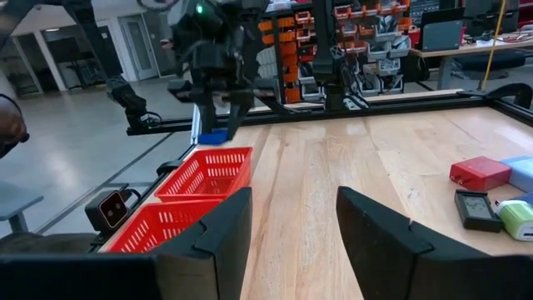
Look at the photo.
Question: Should the gripper translate right or left in the image frame to decrease separation from the blue block @ <520, 163>?
Answer: right

Question: How do I get the blue block @ <520, 163> to the location of the red block @ <480, 173>? Answer in camera directions: left/right, up/down, forward/back.
Answer: 6.0 centimeters left / 1.3 centimeters down / 0.5 centimeters back

